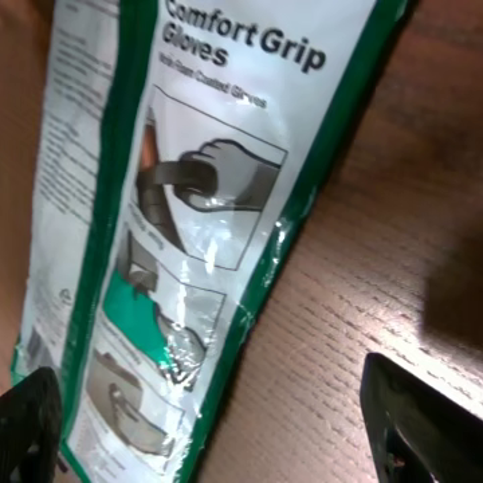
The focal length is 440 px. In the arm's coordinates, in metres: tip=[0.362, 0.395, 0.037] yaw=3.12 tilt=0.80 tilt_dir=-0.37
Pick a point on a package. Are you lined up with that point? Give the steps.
Package: at (205, 89)
Where the gripper would land if lowered vertically: (308, 338)
Offset right in the picture ≈ -0.024 m
Offset up in the picture ≈ 0.070 m
Picture right, in the arm's axes = (cos(yaw), sin(yaw)) = (cos(3.12), sin(3.12)) = (-1.000, 0.022)
Picture up, in the arm's axes = (-sin(yaw), cos(yaw)) = (-0.022, -1.000)
Move = offset right × picture right + offset up × picture up = -0.024 × (-1.000, 0.022) + 0.070 × (-0.022, -1.000) = (0.022, -0.071) m
Target = tip + move = (0.362, 0.395) + (0.022, -0.071) = (0.384, 0.324) m
Length of the move = √(0.022² + (-0.071)²) = 0.074 m
Lined up (within 0.02 m)? 0.074 ≥ 0.02, so no
